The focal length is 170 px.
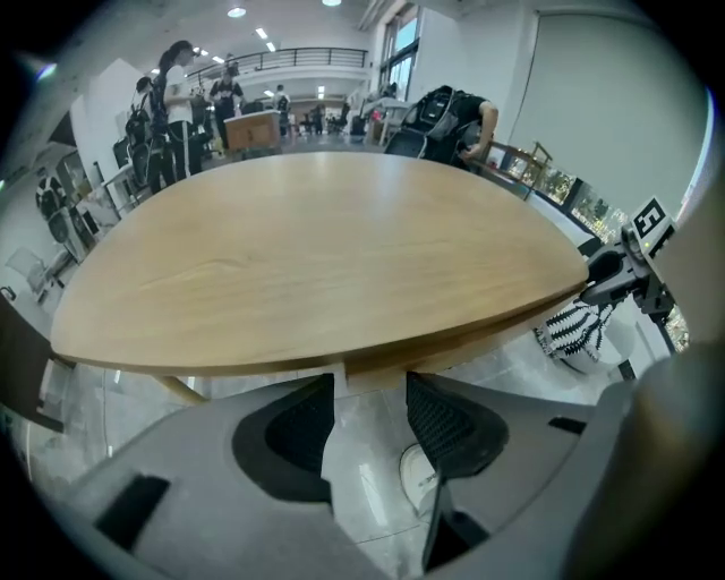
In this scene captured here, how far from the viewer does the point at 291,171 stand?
0.686ft

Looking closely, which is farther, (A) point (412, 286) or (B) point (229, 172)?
(B) point (229, 172)

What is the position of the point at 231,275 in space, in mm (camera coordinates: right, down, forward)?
(-72, -8, 76)

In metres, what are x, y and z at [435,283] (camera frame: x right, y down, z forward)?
(0.034, -0.003, 0.085)

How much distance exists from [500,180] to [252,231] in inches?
80.20

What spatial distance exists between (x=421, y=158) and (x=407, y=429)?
128.9 cm

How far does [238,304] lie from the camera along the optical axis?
66 millimetres

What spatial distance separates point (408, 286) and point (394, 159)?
0.41 meters

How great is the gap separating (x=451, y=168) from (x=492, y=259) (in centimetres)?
45.0

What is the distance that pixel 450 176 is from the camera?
0.30 meters

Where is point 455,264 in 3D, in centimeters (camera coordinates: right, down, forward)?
(5.3, -1.6, 9.8)

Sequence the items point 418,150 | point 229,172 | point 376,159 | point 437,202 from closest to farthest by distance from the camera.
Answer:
point 437,202, point 229,172, point 376,159, point 418,150

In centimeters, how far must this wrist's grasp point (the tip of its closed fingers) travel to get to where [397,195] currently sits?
16.3

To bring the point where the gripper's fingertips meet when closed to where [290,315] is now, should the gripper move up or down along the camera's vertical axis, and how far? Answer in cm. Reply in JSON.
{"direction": "up", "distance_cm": 4.3}

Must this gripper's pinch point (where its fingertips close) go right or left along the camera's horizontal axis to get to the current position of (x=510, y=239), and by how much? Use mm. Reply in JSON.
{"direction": "right", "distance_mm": 130}

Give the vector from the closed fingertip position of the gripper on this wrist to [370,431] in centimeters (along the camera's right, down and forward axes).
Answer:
(-0.3, 30.4, 25.4)

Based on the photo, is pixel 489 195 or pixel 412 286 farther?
pixel 489 195

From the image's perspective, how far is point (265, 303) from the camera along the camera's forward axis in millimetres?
68

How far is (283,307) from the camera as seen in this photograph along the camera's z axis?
6.8 centimetres

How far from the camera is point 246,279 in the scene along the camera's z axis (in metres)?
0.07

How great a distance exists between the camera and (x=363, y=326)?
67 mm

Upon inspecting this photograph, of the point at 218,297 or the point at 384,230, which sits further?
the point at 384,230

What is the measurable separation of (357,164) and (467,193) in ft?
0.61

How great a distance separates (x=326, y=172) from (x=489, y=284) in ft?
0.78

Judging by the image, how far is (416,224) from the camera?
124 millimetres

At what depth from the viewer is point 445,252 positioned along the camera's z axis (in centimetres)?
10.5

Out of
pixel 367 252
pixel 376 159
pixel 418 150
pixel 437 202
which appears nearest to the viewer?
pixel 367 252
